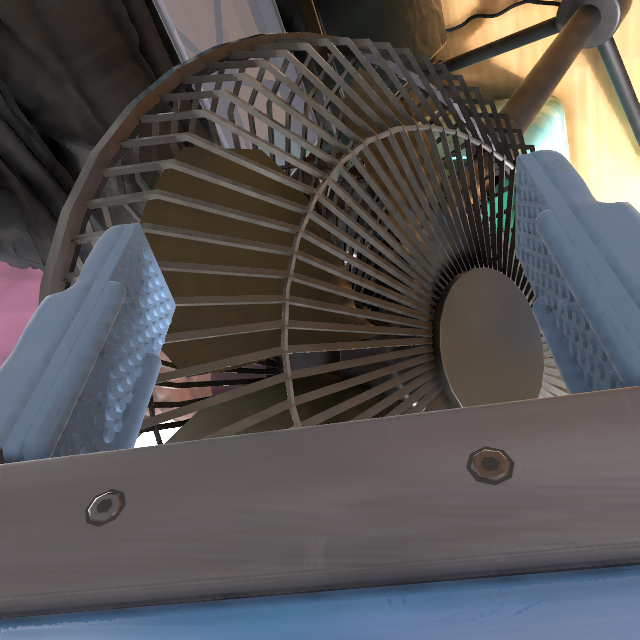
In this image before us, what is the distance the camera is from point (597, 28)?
77.7 centimetres

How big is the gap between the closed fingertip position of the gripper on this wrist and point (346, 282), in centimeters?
22.5

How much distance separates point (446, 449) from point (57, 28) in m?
0.614

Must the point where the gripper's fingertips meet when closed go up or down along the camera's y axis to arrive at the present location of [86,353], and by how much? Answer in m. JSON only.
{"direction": "down", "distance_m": 0.028}

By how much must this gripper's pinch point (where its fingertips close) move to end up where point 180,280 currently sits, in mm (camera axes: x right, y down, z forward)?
(-70, 3, 128)

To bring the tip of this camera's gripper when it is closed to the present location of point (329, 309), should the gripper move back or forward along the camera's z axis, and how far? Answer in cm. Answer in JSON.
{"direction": "forward", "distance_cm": 11.1}

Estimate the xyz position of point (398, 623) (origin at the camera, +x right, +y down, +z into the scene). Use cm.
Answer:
(0.7, 2.6, 4.9)

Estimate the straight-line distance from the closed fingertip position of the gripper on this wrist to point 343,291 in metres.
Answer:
0.117

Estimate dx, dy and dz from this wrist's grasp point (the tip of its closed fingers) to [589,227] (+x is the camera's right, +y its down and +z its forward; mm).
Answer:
(47, 5, -46)

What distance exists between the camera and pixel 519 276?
1.151ft

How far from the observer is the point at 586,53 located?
3.086 ft

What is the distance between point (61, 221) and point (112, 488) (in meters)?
0.220

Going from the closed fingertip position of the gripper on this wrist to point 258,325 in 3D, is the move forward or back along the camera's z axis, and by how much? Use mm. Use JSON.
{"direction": "forward", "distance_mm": 94}

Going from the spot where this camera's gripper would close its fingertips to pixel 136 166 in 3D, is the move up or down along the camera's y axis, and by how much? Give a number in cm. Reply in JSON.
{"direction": "up", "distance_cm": 4.7}

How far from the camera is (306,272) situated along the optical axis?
33.8 cm

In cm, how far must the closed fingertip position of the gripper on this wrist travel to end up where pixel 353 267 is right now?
32.2

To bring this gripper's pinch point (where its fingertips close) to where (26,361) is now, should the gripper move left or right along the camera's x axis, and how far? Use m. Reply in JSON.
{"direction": "left", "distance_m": 0.058}

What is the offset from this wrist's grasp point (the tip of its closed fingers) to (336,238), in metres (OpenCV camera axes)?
(0.010, -0.040, 0.284)

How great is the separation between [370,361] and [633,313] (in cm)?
18.5

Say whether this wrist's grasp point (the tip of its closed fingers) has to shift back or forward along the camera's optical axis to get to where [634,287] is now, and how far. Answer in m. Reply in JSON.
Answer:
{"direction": "back", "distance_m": 0.061}
